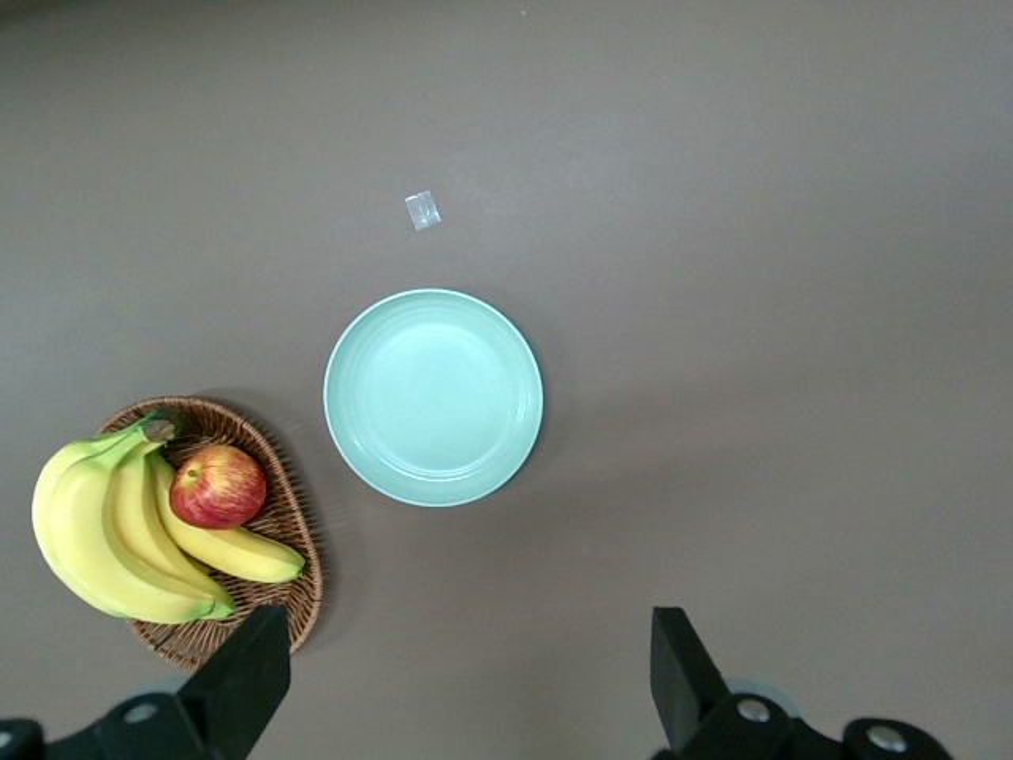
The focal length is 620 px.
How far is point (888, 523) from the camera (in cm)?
57.2
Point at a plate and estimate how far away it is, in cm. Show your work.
Location: (434, 396)
Edge pixels: (323, 398), (543, 398)
Apparent size = 543 - 323 = 220 px
Physical size ≈ 19.9 cm
Depth = focal length · physical size / apparent size = 620 · 19.9 / 220 = 56.1 cm
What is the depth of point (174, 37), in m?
0.538
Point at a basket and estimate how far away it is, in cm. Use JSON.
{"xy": [293, 523], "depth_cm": 58.9}
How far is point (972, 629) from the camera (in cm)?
58.4
